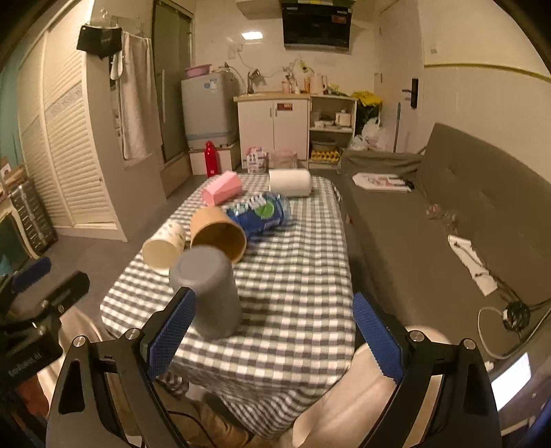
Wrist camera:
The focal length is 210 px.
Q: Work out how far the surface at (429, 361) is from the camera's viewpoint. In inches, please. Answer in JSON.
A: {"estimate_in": 2.0}
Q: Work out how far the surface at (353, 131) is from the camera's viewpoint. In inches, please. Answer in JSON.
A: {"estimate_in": 74.7}
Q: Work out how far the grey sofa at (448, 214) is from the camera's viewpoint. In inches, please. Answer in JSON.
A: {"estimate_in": 28.7}
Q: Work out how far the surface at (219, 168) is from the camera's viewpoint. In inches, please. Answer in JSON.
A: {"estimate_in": 80.5}
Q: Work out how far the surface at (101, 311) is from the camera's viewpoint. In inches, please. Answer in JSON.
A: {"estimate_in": 9.4}
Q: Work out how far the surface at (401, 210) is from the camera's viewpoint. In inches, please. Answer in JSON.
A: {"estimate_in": 33.7}
